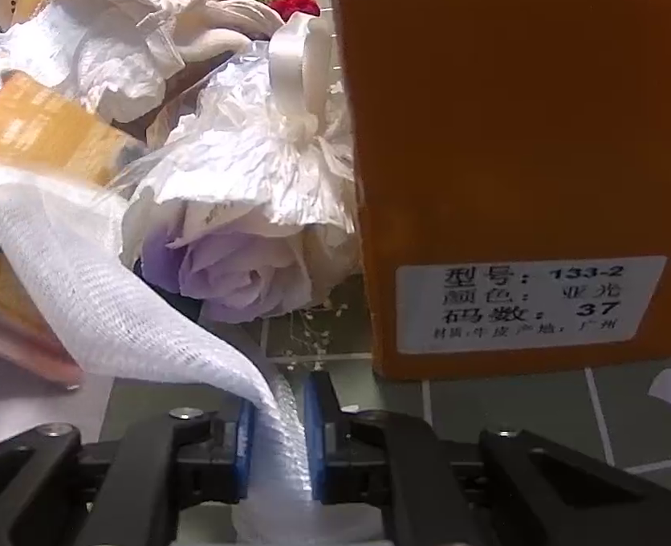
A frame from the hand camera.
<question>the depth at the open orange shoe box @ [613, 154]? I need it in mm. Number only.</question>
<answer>113</answer>
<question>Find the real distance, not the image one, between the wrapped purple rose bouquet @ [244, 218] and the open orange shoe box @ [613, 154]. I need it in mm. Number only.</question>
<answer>87</answer>
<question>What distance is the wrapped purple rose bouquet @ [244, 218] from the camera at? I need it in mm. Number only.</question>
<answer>146</answer>
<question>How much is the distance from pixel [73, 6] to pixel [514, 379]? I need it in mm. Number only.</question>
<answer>272</answer>
